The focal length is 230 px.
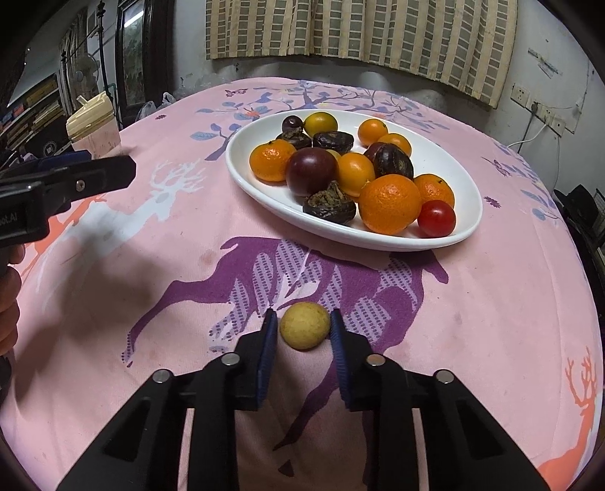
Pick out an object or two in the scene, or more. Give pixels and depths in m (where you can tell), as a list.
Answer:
- white oval plate [461,223]
- lidded cup [95,128]
- small yellow longan [304,326]: 0.111 m
- red cherry tomato [436,218]: 0.143 m

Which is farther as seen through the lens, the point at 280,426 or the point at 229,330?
the point at 229,330

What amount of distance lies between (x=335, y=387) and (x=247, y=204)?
0.151 metres

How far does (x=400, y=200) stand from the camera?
0.136 metres

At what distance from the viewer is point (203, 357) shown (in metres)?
0.112

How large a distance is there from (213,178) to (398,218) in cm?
17.4

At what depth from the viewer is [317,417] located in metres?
0.096

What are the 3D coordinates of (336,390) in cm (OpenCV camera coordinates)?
(1.7, 6.9, 10.6)

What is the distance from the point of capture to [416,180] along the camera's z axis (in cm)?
17.3

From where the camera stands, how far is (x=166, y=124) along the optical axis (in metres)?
0.330

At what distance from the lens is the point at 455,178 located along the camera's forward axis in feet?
0.689

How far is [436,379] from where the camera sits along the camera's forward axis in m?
0.065

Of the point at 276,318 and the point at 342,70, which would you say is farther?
the point at 342,70

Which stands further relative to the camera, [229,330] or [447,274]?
[447,274]

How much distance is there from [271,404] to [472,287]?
0.521ft

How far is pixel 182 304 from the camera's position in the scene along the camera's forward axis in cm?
13.1

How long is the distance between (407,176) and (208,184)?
179 mm

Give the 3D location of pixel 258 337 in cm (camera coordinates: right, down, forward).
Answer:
(-2.0, 3.6, 9.8)
